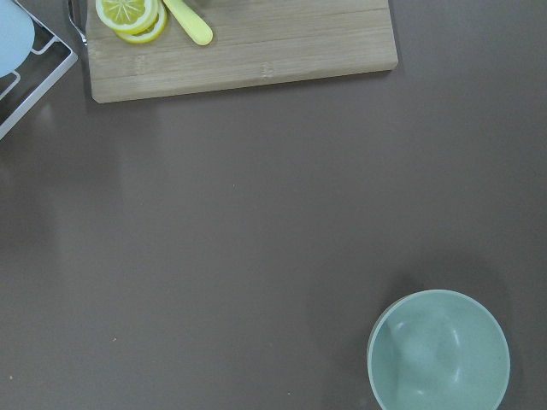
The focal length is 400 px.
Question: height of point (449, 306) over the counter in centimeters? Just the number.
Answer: 2.7

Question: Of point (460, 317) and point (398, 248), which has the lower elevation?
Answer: point (398, 248)

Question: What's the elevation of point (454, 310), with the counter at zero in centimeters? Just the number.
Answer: 2.6

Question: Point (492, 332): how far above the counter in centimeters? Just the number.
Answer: 4.6

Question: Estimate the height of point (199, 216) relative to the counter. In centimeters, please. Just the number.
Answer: 0.0

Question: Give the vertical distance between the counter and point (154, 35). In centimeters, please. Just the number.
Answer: 2.0

